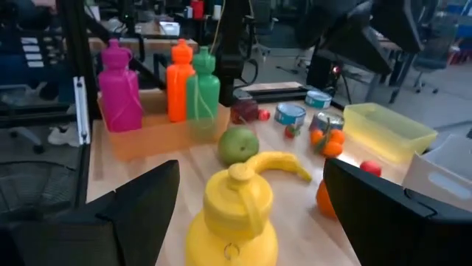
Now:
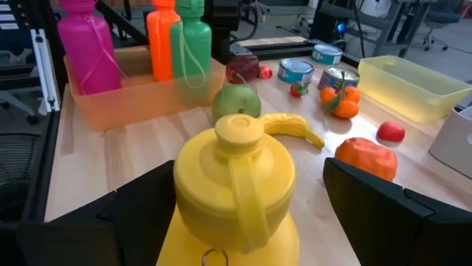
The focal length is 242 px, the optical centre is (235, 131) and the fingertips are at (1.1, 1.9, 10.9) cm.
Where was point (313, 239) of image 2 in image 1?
[298, 255]
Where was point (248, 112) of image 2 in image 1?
[249, 150]
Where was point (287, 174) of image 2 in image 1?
[267, 197]
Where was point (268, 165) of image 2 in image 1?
[258, 192]
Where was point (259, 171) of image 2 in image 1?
[254, 195]
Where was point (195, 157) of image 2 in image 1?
[216, 186]
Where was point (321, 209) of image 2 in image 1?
[306, 231]
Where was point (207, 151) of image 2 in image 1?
[223, 183]
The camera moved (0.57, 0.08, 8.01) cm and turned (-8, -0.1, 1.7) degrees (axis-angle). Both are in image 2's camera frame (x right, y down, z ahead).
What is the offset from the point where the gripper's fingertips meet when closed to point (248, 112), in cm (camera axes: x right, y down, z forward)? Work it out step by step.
In image 1: (249, 150)
Lens distortion: small
With the camera's turn undone = (249, 150) rotated by (8, 0.1, -1.7) degrees = (249, 116)
Parallax in y = 116 - 112 = 4 px, too small to triangulate
Estimated depth: about 37.4 cm
Right of the camera = (x - centre x) * depth / focal length = (248 - 235) * 37.4 / 242 = 2.0 cm
Down from the camera = (y - centre y) * depth / focal length = (112 - 131) * 37.4 / 242 = -2.9 cm
Offset = (right, down, depth) - fingertips = (2.0, -2.9, 37.4) - (1.1, 1.9, 10.9) = (0.9, -4.8, 26.5) cm
Between the fingers? no
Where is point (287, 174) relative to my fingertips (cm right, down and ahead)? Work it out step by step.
In image 1: (267, 197)
Lens distortion: small, but there's too little parallax to triangulate reliably
Estimated depth: about 9.0 cm
Right of the camera = (x - centre x) * depth / focal length = (287 - 235) * 9.0 / 242 = 1.9 cm
Down from the camera = (y - centre y) * depth / focal length = (174 - 131) * 9.0 / 242 = 1.6 cm
Offset = (right, down, depth) - fingertips = (1.9, 1.6, 9.0) - (1.1, 1.9, 10.9) = (0.8, -0.3, -1.9) cm
Between the fingers? yes
